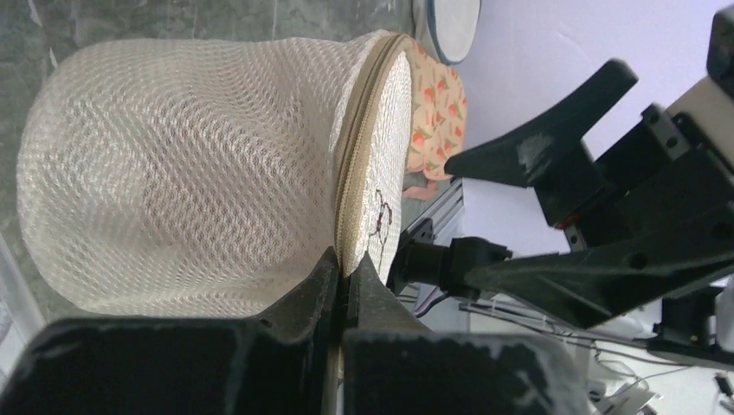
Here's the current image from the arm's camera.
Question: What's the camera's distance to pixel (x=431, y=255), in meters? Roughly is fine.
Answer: about 0.55 meters

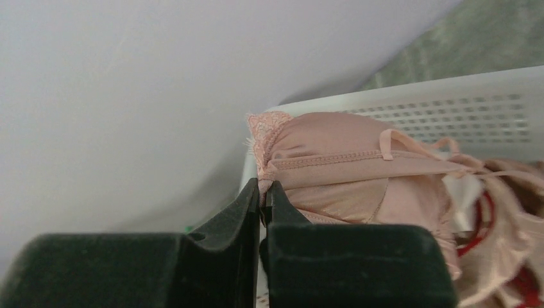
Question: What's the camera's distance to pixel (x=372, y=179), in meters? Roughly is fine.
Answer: about 0.15 meters

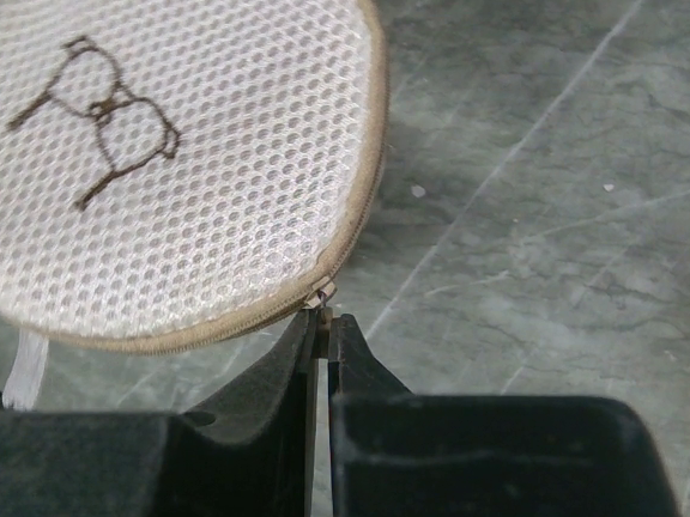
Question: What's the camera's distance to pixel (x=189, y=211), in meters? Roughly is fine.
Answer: about 0.15 meters

